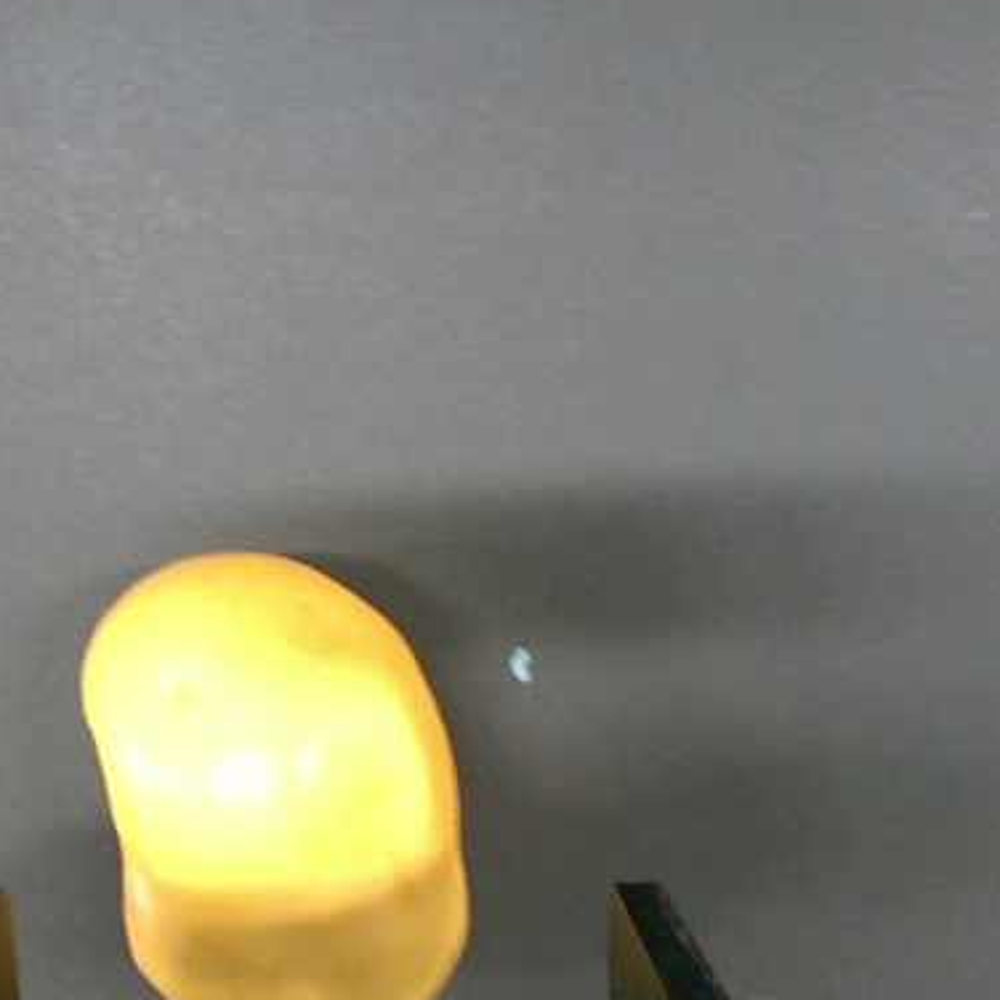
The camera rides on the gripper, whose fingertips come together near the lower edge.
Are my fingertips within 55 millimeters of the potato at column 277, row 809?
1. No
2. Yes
2.
